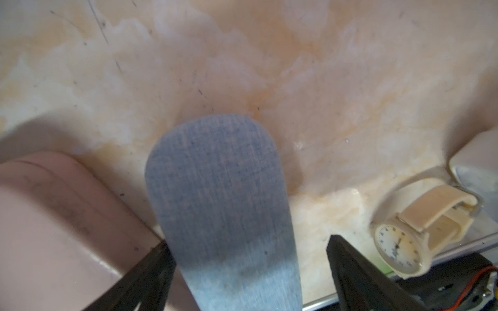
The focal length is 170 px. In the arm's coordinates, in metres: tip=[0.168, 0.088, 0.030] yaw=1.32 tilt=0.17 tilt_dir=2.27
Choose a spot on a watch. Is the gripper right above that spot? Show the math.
Watch: pixel (412, 235)
Where the gripper would land: (251, 252)
Offset right in the picture ~ 0.102 m
Offset up in the picture ~ -0.002 m
Picture right, in the arm's axes = (cos(yaw), sin(yaw)) = (cos(1.32), sin(1.32)) = (0.248, 0.969)
Picture up, in the arm's axes = (-sin(yaw), cos(yaw)) = (-0.969, 0.248)
Move = offset right * picture right + offset up * picture up = 0.102 * (0.248, 0.969) + (-0.002) * (-0.969, 0.248) = (0.027, 0.098) m
Target = tip + move = (0.168, 0.088) + (0.027, 0.098) = (0.195, 0.186) m
Length of the move = sqrt(0.027**2 + 0.098**2) = 0.102 m
Lined up (within 0.02 m)? 0.102 >= 0.02, so no
